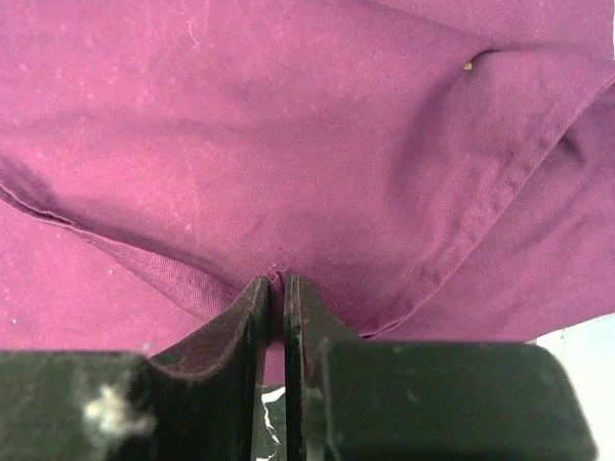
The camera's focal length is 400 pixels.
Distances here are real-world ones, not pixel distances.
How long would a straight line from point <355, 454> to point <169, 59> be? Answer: 17.3 cm
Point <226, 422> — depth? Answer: 5.5 cm
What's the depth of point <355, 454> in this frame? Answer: 3.0 cm
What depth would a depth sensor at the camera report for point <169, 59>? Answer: 16.6 cm
